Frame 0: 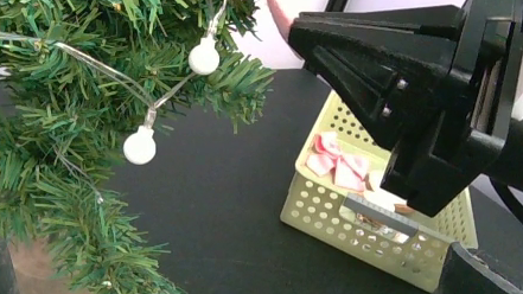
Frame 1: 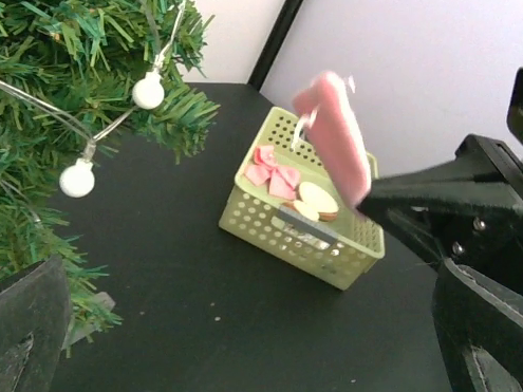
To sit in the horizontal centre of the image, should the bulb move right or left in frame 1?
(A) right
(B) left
A
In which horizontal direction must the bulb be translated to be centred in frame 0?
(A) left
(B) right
B
